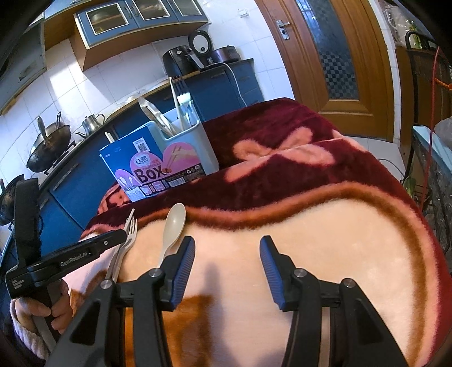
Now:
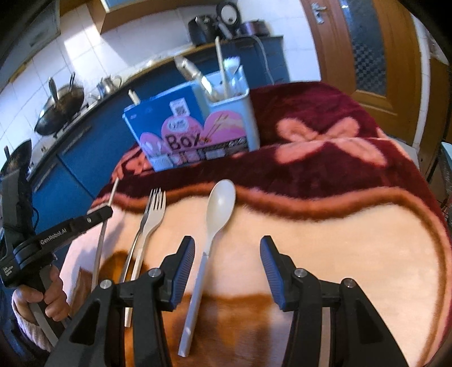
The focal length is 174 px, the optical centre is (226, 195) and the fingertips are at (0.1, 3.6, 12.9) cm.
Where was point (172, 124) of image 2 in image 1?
[137, 159]
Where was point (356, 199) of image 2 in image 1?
[297, 202]
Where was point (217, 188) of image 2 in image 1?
[172, 211]
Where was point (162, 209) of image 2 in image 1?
[134, 233]
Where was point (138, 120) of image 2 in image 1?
[111, 159]
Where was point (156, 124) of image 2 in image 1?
[126, 161]
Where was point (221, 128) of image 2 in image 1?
[178, 158]
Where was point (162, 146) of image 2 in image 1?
[133, 179]
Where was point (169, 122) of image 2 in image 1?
[135, 158]
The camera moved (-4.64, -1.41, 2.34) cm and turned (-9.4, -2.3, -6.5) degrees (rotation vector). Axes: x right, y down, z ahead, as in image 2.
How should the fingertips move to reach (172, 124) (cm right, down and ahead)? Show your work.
In image 1: (137, 159)
Lens distortion: too large to triangulate
Depth: about 20.3 cm
Right of the camera: about -7.0 cm
Down from the camera: about -9.3 cm
Offset = (right, down, depth) - fingertips = (-7.0, -9.3, 20.3) - (0.1, 3.6, 12.9) = (-7.1, -12.9, 7.4) cm
Is that point where the fingertips would close? no
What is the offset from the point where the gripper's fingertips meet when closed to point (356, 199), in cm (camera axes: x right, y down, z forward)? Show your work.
In image 1: (297, 202)
Lens distortion: too large to triangulate
Depth: about 12.5 cm
Right of the camera: about 11.8 cm
Down from the camera: about 0.4 cm
Offset = (right, down, depth) - fingertips = (11.8, 0.4, 12.5) - (0.1, 3.6, 12.9) = (11.7, -3.2, -0.4) cm
Is that point where the fingertips would close? no
